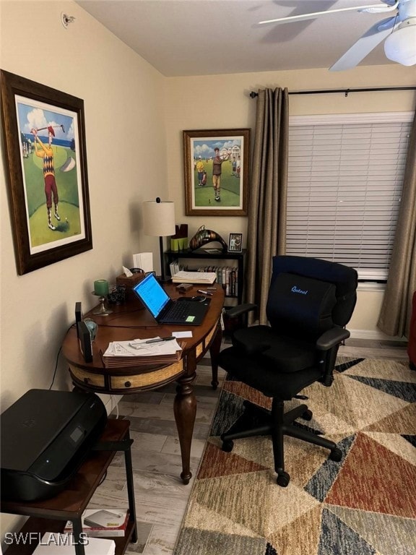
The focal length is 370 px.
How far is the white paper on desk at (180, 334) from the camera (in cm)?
179.3
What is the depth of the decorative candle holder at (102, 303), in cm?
209.4
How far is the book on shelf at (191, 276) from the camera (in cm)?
270.1
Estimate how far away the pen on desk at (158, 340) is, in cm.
170.5
